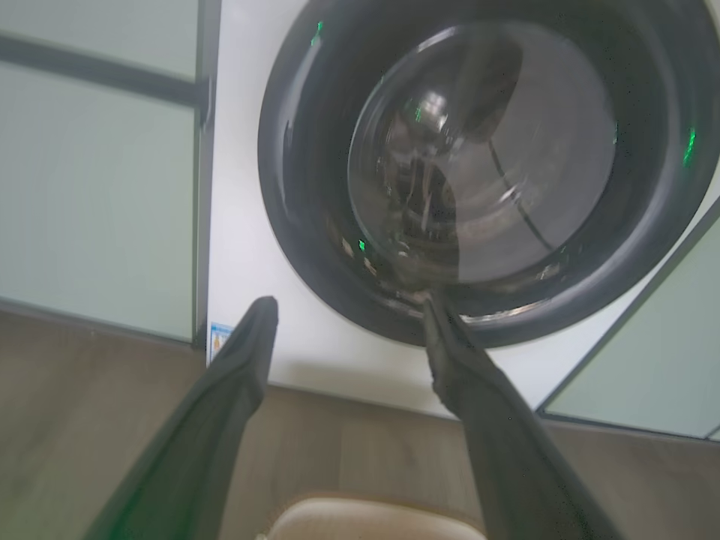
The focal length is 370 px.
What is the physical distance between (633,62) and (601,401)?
57.6 cm

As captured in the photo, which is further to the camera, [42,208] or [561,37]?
[42,208]

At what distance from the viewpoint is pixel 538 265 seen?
0.470 meters

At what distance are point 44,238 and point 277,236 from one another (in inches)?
13.96

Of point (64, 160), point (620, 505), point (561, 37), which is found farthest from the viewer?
point (620, 505)

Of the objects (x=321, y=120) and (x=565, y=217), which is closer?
(x=321, y=120)

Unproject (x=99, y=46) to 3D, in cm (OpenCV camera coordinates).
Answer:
(-27.4, -23.4, 36.7)

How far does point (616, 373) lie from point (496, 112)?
0.505 meters

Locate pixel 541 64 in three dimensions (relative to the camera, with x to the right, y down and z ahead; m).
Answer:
(0.180, -0.206, 0.357)

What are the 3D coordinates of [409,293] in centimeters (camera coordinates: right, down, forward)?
(6.6, 3.2, 50.1)

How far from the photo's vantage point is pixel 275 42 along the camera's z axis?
0.350 meters

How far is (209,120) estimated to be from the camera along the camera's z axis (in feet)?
1.332

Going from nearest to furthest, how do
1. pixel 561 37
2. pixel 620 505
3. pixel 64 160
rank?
1. pixel 561 37
2. pixel 64 160
3. pixel 620 505

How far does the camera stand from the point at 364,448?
0.628 metres

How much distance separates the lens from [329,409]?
0.670m

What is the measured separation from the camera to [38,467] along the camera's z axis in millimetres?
481

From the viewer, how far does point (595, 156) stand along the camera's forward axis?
406 mm

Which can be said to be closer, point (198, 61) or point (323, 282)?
point (198, 61)

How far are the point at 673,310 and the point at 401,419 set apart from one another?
47.2 cm

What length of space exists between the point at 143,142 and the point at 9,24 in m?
0.170

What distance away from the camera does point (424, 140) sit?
16.31 inches

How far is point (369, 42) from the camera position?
32.8 cm

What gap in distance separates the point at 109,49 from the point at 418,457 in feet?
2.348
